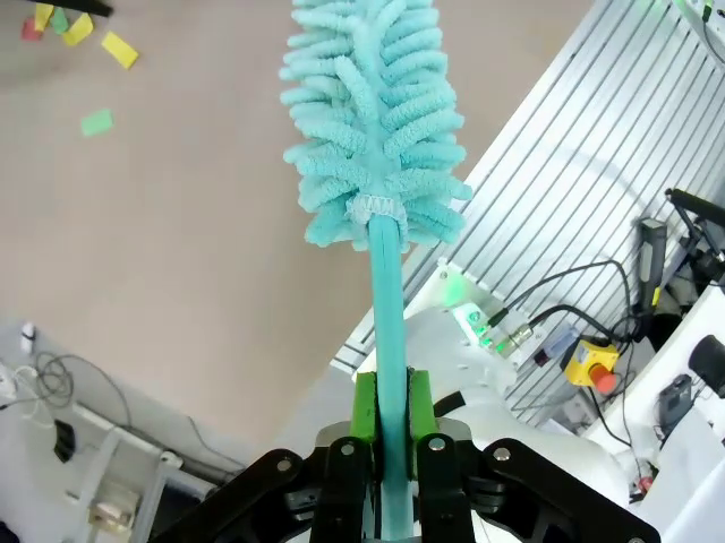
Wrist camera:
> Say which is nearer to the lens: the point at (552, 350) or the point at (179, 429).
the point at (552, 350)
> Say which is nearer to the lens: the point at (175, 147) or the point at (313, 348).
the point at (175, 147)
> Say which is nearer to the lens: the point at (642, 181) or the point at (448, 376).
the point at (448, 376)
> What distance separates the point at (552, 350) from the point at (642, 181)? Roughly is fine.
33 cm
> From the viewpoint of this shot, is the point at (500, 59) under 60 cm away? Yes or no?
yes
